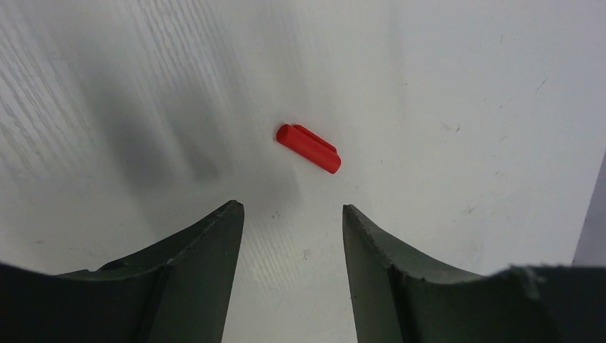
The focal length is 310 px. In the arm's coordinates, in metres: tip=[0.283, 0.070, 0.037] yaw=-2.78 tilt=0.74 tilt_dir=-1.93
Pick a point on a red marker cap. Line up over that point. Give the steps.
Red marker cap: pixel (295, 137)
Spot straight below the gripper: (265, 189)
Error right in the image ≈ 0.015 m
Error up in the image ≈ 0.029 m
Image right, in the arm's axes = (cos(yaw), sin(yaw)) = (cos(-2.78), sin(-2.78)) = (-0.935, -0.354)
Image up, in the arm's axes = (-sin(yaw), cos(yaw)) = (0.354, -0.935)
Move = error right × image right + error up × image up = 0.015 × (-0.935, -0.354) + 0.029 × (0.354, -0.935) = (-0.004, -0.032) m
Goal = tip + move = (0.283, 0.070) + (-0.004, -0.032) = (0.279, 0.038) m
Distance to move = √((-0.004)² + (-0.032)²) = 0.032 m
Lined up to begin with (within 0.02 m)? 0.032 ≥ 0.02, so no
